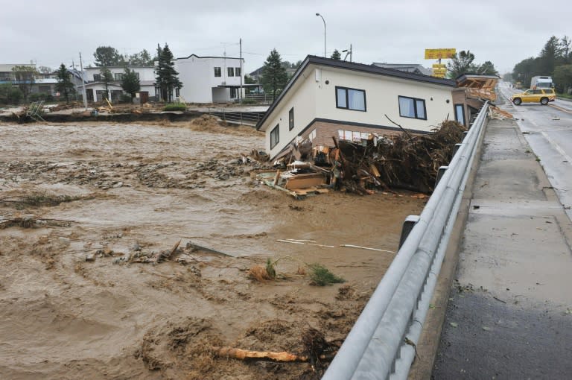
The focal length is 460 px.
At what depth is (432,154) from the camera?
14367mm

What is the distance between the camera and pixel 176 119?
156 ft

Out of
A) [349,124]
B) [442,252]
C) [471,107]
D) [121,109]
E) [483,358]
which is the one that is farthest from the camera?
[121,109]

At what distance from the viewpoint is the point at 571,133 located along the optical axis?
20.2 meters

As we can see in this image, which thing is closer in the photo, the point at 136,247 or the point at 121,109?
the point at 136,247

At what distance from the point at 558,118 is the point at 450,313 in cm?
3104

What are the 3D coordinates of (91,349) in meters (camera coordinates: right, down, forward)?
(-2.23, 1.83, 5.24)

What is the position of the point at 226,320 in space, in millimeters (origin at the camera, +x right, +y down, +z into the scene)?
(-748, 1630, 5695)

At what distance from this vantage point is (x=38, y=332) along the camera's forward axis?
5.71 meters

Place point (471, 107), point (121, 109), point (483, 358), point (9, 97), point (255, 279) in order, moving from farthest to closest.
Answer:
1. point (9, 97)
2. point (121, 109)
3. point (471, 107)
4. point (255, 279)
5. point (483, 358)

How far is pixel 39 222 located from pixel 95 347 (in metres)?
7.16

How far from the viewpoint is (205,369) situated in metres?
4.37

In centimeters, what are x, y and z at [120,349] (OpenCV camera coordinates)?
(-187, 180, 516)

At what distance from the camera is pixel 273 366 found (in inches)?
163

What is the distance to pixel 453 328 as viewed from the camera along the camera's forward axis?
3174 mm

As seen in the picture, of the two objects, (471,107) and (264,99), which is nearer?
(471,107)

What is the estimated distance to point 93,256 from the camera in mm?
8609

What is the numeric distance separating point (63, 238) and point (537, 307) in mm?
9391

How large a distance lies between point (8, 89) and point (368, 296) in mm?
74444

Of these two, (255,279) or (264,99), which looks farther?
(264,99)

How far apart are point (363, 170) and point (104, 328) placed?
11.1 metres

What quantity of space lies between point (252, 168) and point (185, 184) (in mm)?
4733

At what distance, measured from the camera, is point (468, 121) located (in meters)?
26.6
